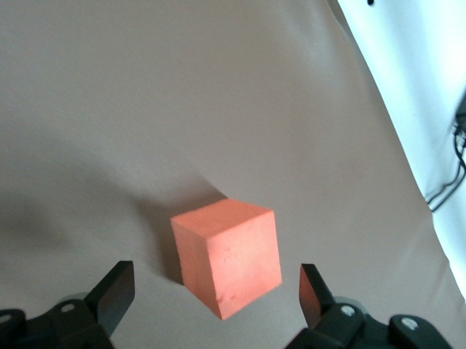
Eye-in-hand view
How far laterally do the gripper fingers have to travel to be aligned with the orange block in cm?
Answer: 0.4 cm right
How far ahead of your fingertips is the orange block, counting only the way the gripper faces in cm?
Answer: 1.9 cm
